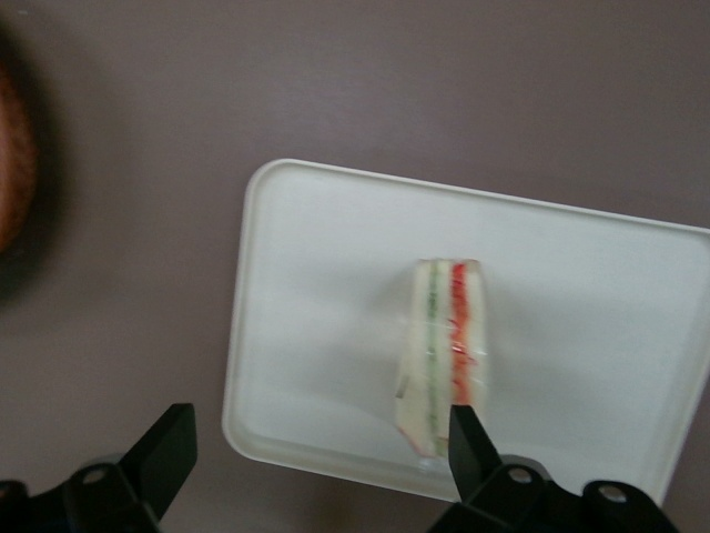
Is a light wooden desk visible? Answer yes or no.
no
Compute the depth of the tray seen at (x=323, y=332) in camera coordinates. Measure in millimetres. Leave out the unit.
367
